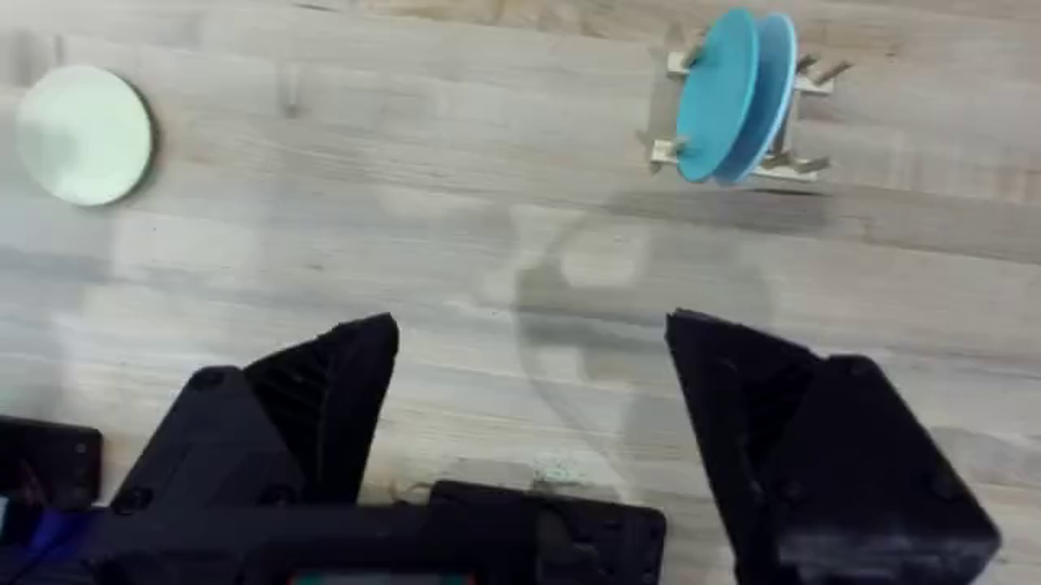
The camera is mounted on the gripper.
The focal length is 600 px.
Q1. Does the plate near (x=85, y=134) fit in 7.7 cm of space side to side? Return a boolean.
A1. False

